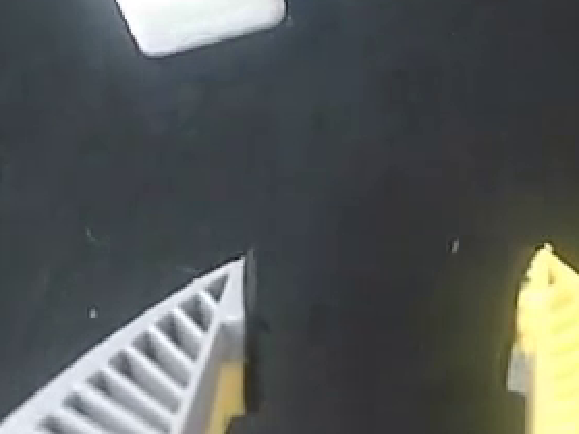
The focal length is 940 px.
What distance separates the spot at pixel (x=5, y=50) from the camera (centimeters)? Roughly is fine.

19 cm.

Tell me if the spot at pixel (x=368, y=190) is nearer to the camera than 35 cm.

Yes.

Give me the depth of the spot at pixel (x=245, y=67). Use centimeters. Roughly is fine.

18 cm.

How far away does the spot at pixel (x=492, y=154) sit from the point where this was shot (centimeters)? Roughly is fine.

18 cm.

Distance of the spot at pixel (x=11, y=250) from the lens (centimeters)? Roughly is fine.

17 cm.

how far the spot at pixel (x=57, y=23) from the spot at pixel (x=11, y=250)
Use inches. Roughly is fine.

2 in.

